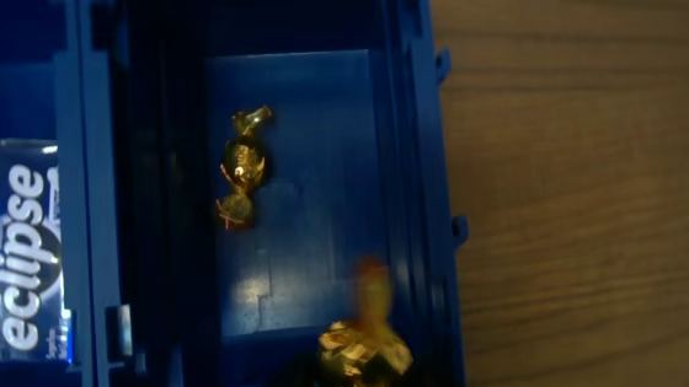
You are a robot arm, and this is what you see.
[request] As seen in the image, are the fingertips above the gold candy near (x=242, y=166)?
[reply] No.
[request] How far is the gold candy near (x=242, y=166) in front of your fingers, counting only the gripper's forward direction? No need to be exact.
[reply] 10 cm.
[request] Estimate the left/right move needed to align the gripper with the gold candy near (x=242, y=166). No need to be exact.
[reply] Left 6 cm.
